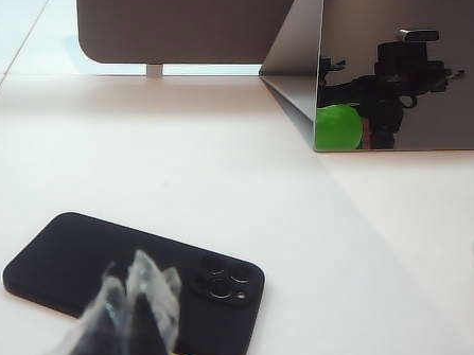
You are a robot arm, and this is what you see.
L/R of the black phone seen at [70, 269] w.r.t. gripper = left
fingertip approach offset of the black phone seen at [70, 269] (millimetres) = 165
